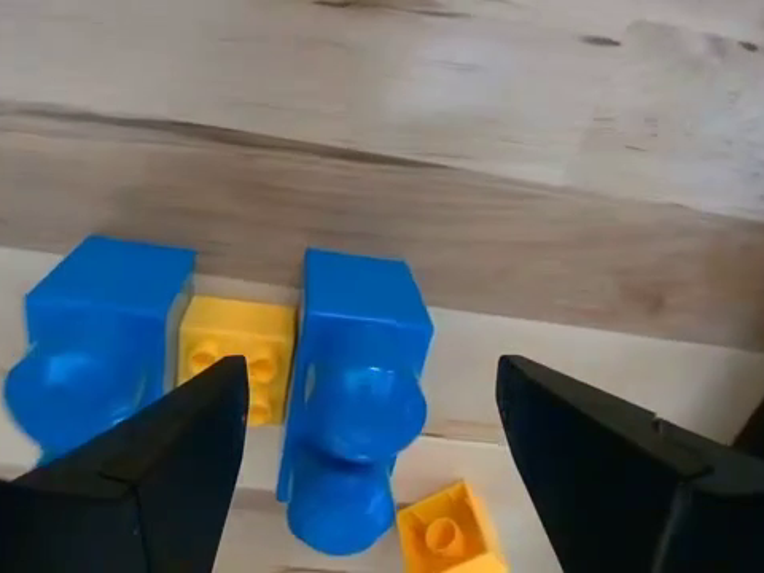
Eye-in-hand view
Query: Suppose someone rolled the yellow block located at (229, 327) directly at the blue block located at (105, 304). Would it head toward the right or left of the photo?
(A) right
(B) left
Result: B
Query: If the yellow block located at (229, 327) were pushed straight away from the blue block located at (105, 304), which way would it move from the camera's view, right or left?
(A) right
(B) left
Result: A
